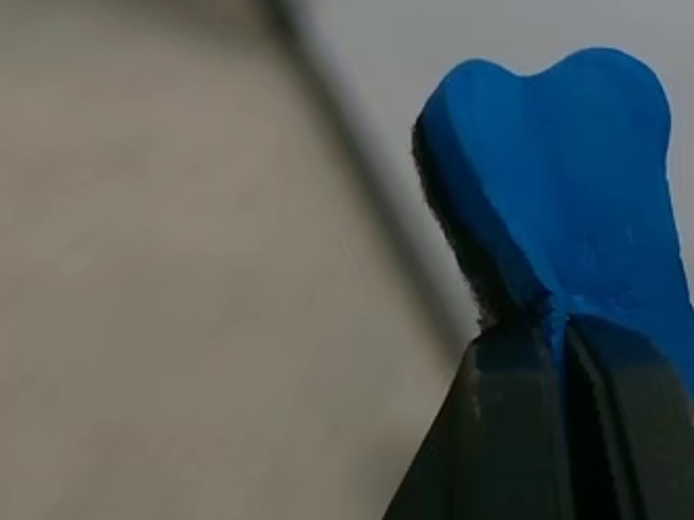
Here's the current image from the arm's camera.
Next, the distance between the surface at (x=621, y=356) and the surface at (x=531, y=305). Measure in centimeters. Approximately 2.7 centimeters.
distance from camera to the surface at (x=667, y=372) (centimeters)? Approximately 7.4 centimeters.
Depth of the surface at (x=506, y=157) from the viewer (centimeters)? Approximately 11.3 centimeters.
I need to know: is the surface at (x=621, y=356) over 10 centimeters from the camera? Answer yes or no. No.
